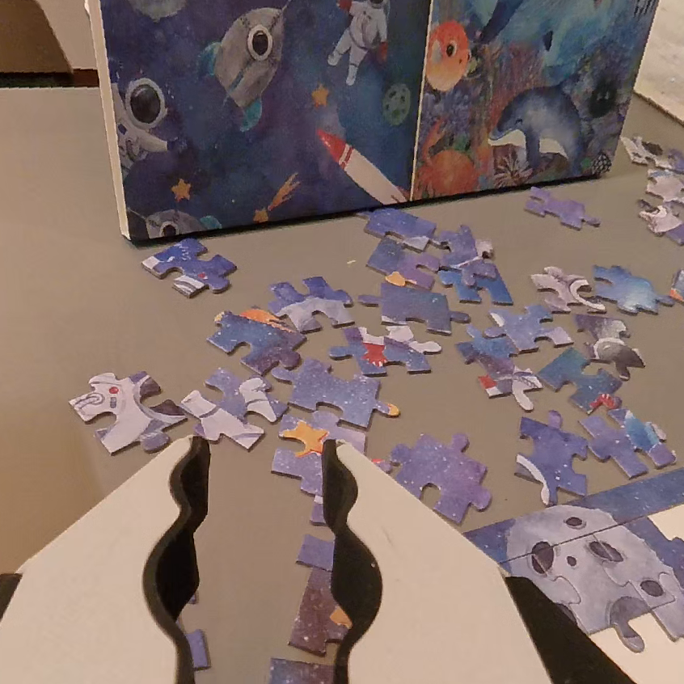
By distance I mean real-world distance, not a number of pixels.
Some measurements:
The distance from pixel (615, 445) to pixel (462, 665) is 21.4 centimetres.
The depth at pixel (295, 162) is 32.3 centimetres.
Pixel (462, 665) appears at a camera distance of 7.5 centimetres.
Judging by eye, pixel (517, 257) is 35.9 centimetres from the camera.
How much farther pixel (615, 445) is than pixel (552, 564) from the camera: 5.2 centimetres.
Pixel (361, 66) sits 32.7 centimetres from the camera.
